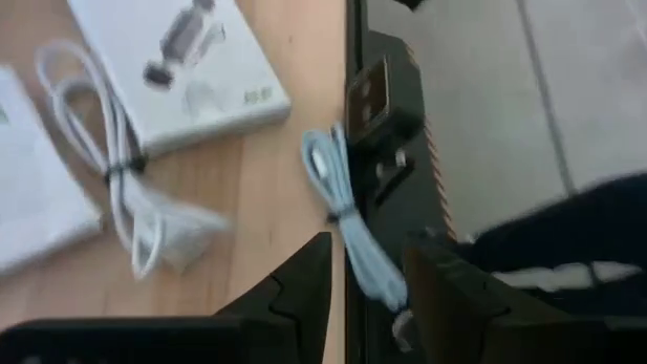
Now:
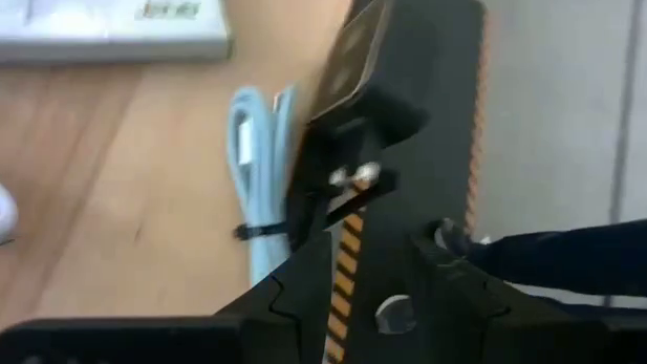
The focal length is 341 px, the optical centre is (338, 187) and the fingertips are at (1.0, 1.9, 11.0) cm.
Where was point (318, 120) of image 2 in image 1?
[364, 138]
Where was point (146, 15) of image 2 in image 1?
[247, 100]
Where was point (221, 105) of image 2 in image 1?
[293, 148]
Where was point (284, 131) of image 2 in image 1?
[344, 149]
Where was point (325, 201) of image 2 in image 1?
[371, 191]
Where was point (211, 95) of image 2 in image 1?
[285, 143]
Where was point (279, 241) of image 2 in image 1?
[357, 219]
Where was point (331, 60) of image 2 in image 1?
[353, 103]
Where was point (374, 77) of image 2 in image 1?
[394, 102]
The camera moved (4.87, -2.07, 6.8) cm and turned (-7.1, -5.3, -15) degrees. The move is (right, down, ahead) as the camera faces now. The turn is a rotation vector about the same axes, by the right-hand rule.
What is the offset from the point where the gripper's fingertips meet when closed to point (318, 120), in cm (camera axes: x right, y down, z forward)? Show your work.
Match in image 1: (364, 138)
Lens distortion: small
Without the rotation = (364, 138) rotated by (7.1, 5.3, 15) degrees = (415, 106)
Shift in x = 415 - 318 = 97 px
Pixels from centre = 415 - 338 = 77 px
Depth = (focal length * move right - pixels from centre * move ahead) / shift = (341 * 4.87 - 77 * 6.8) / 97 = (1660.67 - 523.6) / 97 = 1137.07 / 97 = 11.7 cm
Right of the camera = (x - centre x) * depth / focal length = (318 - 338) * 11.7 / 341 = -0.7 cm
Down from the camera = (y - centre y) * depth / focal length = (120 - 187) * 11.7 / 341 = -2.3 cm
From the fingertips = (right, down, depth) - fingertips = (-0.7, -2.3, 11.7) - (1.0, 1.9, 11.0) = (-1.7, -4.2, 0.7) cm
Is that point where the fingertips would close? no
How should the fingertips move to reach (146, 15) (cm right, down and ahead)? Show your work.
Match in image 1: (247, 100)
Lens distortion: small
Without the rotation = (247, 100) rotated by (7.1, 5.3, 15) degrees = (308, 38)
Shift in x = 308 - 146 = 162 px
Pixels from centre = 308 - 338 = -30 px
Depth = (focal length * move right - pixels from centre * move ahead) / shift = (341 * 4.87 - (-30) * 6.8) / 162 = (1660.67 - (-204)) / 162 = 1864.67 / 162 = 11.5 cm
Right of the camera ~ -6.6 cm
Down from the camera ~ -5.9 cm
From the fingertips = (right, down, depth) - fingertips = (-6.6, -5.9, 11.5) - (1.0, 1.9, 11.0) = (-7.6, -7.8, 0.5) cm
Is that point where the fingertips would close? no
